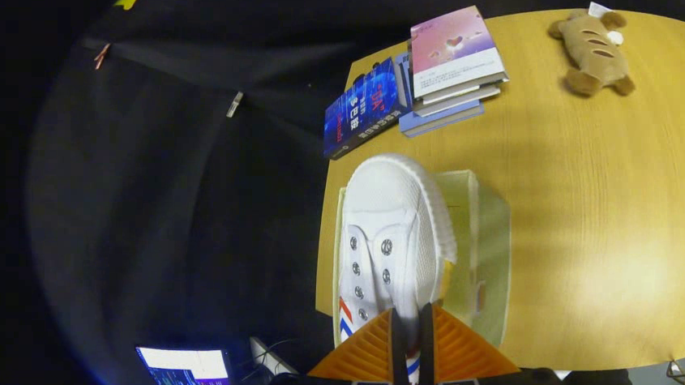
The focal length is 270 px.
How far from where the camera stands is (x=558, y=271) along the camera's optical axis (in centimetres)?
26.7

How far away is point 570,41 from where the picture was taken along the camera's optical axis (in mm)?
248

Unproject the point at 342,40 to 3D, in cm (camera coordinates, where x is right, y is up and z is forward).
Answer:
(-3.8, 55.8, 73.6)

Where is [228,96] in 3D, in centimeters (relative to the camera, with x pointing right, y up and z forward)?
(-47.3, 42.3, 91.7)

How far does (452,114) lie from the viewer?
42.3cm

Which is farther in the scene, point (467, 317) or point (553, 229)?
point (553, 229)

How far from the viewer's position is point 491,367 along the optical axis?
0.214 ft

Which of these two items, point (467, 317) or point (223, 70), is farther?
point (223, 70)

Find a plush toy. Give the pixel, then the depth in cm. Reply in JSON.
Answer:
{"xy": [592, 51], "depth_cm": 21.0}

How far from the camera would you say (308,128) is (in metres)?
1.056

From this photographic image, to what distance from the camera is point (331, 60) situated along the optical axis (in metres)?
0.839

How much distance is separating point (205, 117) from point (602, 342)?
1257 mm

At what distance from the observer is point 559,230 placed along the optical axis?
0.915ft

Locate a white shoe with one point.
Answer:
(387, 240)

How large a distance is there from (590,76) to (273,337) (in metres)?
1.225

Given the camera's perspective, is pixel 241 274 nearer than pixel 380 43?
No

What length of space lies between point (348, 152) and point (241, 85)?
629mm

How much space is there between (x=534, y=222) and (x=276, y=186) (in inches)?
33.28

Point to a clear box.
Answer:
(485, 244)

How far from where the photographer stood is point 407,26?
0.622 metres
